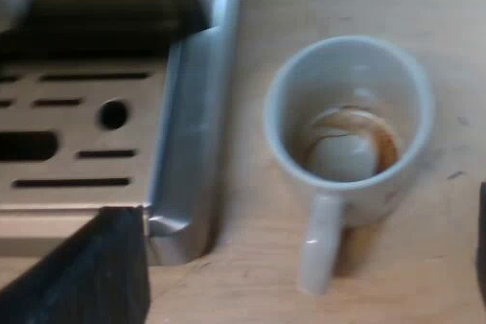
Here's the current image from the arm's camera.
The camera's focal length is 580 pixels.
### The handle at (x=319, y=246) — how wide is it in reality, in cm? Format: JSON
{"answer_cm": 1.6}

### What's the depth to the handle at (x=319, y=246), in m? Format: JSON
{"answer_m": 0.279}

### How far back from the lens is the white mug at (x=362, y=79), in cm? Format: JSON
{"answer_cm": 33.4}

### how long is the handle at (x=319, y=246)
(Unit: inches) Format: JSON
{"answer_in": 2.0}

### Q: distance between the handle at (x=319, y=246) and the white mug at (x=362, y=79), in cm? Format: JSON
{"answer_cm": 10.2}

